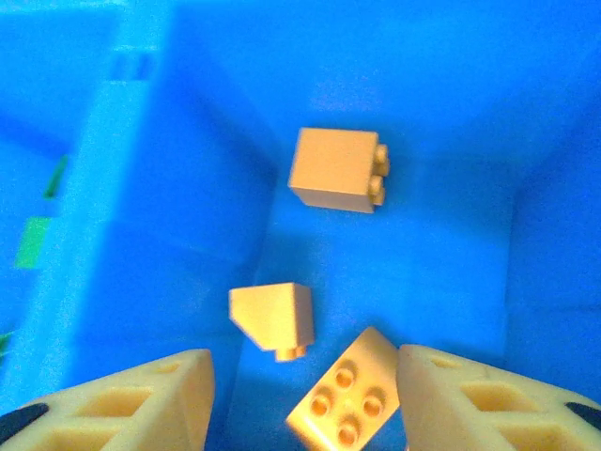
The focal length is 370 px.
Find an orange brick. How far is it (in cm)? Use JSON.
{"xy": [348, 398], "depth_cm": 15.9}
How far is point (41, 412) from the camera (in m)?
0.062
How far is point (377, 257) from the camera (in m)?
0.189
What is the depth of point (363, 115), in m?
0.159
